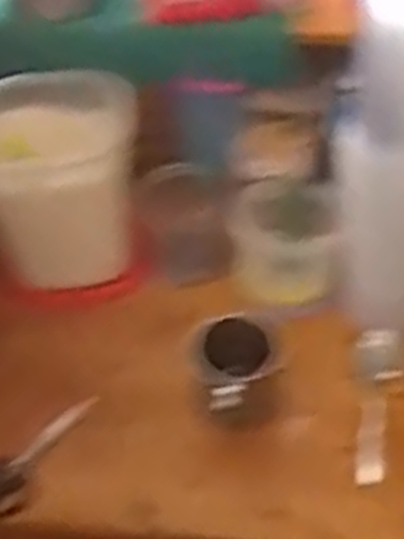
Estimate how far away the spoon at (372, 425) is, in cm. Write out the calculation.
Edge pixels: (378, 329), (379, 482)
Actual size parallel to the image plane ≈ 14.6 cm
Apparent size = sqrt((379 - 378)^2 + (482 - 329)^2) = 153 px
Focal length ≈ 990 px
Distance from the camera = focal length * actual size / apparent size = 990 * 14.6 / 153 = 94.5 cm
